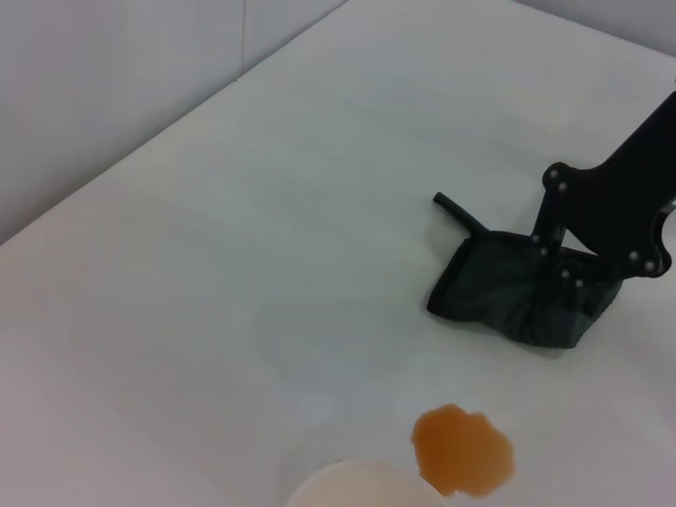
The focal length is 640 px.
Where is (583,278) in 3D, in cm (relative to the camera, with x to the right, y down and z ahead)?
(16.7, 1.4, 43.0)

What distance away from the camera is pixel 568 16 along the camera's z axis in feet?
2.63

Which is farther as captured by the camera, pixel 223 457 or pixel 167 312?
pixel 167 312

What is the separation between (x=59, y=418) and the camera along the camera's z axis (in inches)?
13.42

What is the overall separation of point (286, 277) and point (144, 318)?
96 millimetres

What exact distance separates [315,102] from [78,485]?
382 mm

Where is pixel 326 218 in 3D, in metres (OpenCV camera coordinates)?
(-0.003, -0.029, 0.478)

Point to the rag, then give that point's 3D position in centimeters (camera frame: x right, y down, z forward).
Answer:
[496,296], at (10.8, 2.6, 42.0)

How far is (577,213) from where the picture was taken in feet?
1.30

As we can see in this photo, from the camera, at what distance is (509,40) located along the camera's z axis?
72.8cm

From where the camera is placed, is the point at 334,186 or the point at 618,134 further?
the point at 618,134

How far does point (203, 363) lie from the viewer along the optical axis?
377 mm

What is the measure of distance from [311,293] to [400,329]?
0.208 feet

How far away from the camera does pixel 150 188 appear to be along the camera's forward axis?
0.47 m

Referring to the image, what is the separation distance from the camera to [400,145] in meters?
0.56

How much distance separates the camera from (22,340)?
370mm

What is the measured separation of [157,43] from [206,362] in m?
0.25

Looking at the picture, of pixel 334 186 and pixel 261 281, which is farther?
pixel 334 186
